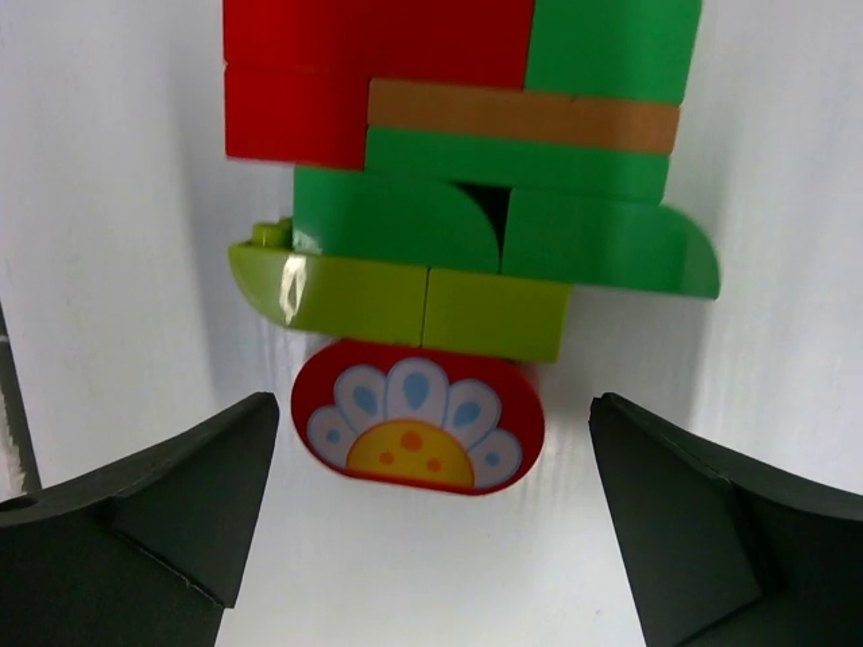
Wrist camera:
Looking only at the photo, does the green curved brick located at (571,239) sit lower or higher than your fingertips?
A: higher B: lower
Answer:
A
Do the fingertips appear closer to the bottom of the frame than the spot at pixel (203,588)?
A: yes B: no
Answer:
B
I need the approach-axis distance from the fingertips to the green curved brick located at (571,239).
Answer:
6mm
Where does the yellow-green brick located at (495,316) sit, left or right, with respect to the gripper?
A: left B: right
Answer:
B
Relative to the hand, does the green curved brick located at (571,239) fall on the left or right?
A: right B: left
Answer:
A
